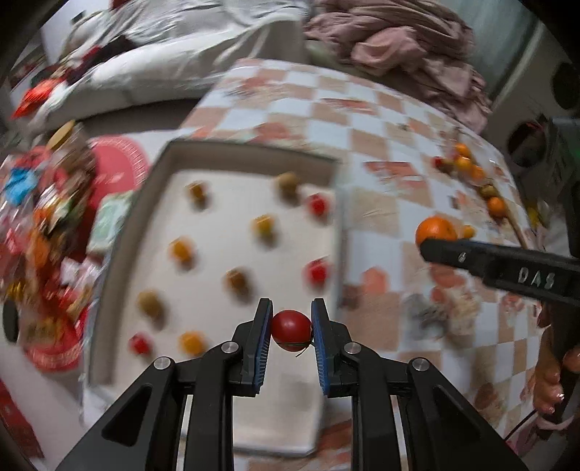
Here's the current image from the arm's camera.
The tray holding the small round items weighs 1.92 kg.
> Which is nearer in depth, the white tray located at (250, 155) or the point at (398, 155)?
white tray located at (250, 155)
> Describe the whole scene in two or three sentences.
Black gripper fingers hold a small round red item above a shallow, light-coloured tray with several small red, orange and brownish round items in it. The tray rests on a surface with a checked pattern, and more orange and red items lie to the right. Crumpled fabric is at the top, a cluttered group of colourful things is on the left, and part of a person's hand shows at the right edge.
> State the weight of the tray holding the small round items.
1.92 kg
> Estimate the camera's range to the red tomato located at (290, 330). I need it in m. Number only.
0.109
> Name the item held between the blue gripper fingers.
The fingers are black; they hold a small round red item.
> Can you tell how far the point at (341, 140) is from the camera, in m? Number only.
0.299
